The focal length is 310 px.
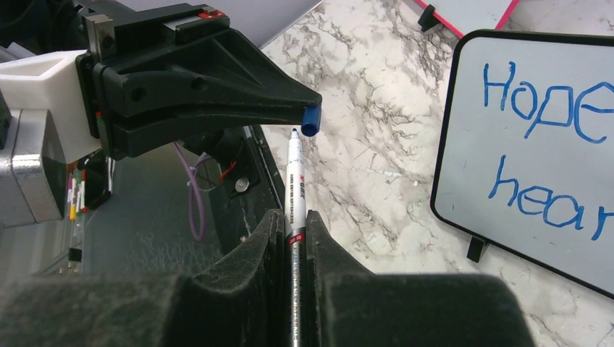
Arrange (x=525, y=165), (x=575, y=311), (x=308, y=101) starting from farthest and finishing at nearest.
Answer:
(x=575, y=311) → (x=525, y=165) → (x=308, y=101)

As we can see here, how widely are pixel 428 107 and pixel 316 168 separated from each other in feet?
0.64

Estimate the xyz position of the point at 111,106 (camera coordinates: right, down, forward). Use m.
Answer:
(-0.098, -0.034, 0.155)

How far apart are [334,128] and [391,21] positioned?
0.23 meters

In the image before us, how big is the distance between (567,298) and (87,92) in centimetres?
42.8

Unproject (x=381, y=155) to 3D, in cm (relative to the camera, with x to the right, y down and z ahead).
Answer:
(10.7, -3.0, 46.7)

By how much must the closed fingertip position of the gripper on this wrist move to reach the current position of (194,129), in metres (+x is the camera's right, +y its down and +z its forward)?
(-0.065, -0.047, 0.042)

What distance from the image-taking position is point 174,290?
3.2cm

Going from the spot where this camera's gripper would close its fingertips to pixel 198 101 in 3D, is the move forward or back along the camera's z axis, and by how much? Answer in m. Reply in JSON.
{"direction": "forward", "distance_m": 0.030}

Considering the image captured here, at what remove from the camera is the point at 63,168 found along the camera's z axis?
0.512ft

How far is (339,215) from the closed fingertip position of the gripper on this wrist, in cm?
31.8

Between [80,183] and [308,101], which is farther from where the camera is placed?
[80,183]

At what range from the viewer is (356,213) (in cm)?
44.8

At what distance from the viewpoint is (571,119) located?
235 mm

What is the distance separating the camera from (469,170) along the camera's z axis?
12.44 inches

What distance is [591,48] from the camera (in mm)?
209

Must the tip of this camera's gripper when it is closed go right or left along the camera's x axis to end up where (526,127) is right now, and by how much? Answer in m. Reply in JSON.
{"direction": "right", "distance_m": 0.186}

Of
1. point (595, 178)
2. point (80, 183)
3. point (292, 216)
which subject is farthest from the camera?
point (80, 183)

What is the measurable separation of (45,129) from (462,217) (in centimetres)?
36.1

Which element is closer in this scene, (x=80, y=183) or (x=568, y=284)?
(x=568, y=284)

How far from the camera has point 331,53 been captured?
605 millimetres

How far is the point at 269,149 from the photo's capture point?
0.58 meters

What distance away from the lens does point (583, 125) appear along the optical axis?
9.10 inches

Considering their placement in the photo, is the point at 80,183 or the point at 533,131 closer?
the point at 533,131

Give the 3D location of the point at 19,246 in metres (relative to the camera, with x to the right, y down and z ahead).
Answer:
(-0.823, 0.203, 0.883)

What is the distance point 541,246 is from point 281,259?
0.32 meters
